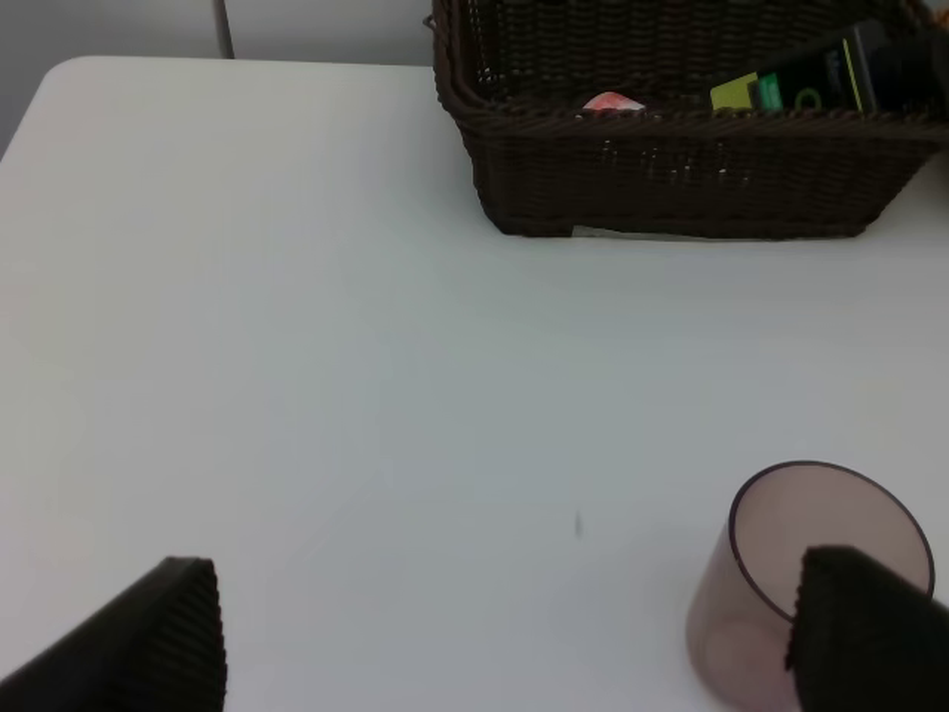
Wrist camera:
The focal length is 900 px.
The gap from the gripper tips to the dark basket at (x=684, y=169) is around 0.410 m.
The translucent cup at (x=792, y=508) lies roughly 0.242 m from the fingertips.
